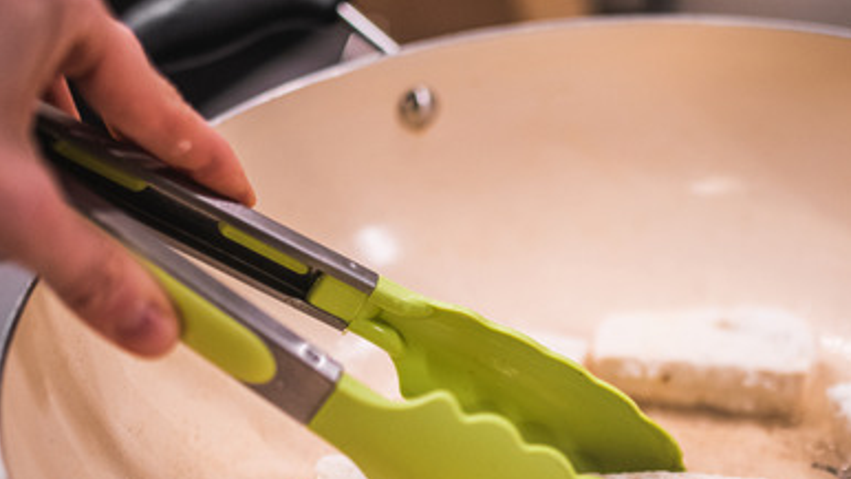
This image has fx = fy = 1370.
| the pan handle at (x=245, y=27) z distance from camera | 37.3 cm. |
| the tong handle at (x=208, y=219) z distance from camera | 28.5 cm. |
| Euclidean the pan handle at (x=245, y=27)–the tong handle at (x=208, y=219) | 10.9 cm. |
